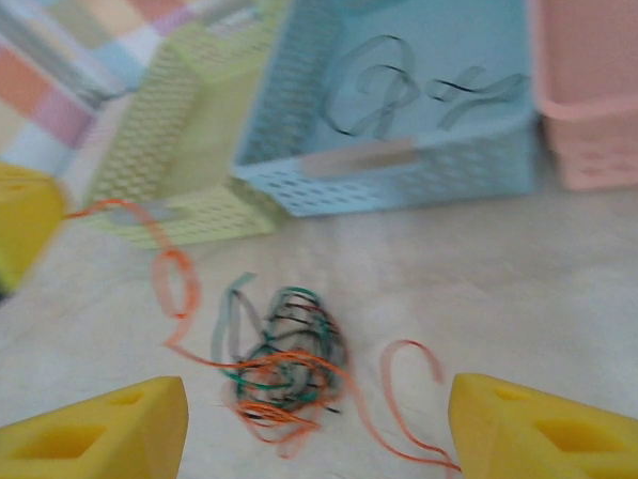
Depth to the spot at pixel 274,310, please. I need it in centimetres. Around 33.5 cm
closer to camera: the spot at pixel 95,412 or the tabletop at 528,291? The spot at pixel 95,412
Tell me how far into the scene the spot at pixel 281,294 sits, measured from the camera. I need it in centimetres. Around 34.1 cm
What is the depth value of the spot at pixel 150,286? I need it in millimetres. Around 436 mm
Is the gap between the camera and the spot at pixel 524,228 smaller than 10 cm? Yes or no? No
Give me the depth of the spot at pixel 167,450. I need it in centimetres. Around 8.3 cm
